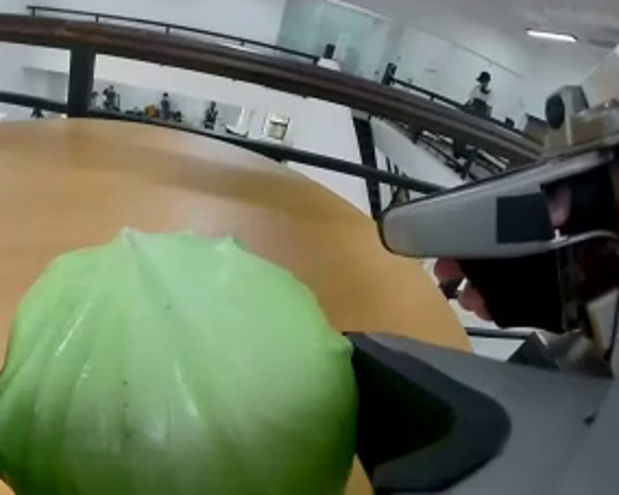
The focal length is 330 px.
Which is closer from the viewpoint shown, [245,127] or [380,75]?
[245,127]

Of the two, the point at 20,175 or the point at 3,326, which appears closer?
the point at 3,326

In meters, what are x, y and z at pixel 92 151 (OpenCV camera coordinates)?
(-0.391, -0.172, 0.496)

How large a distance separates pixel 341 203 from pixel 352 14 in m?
6.32

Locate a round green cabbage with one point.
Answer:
[175,406]

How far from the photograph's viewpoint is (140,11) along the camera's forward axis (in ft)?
13.87

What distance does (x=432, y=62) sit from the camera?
638.6 centimetres

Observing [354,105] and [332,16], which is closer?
[354,105]

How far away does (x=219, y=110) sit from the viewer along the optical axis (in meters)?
5.04

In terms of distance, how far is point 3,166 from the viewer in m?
0.35

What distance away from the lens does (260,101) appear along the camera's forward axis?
16.772ft

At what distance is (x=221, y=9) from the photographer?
15.259 feet

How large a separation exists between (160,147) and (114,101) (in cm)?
570.7

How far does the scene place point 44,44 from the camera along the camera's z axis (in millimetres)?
516

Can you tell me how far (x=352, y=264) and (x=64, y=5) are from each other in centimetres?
674.5

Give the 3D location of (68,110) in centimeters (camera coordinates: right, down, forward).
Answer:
(-59.3, -34.4, 62.8)

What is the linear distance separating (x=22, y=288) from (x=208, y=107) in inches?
216.45

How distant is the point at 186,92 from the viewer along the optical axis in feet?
15.65
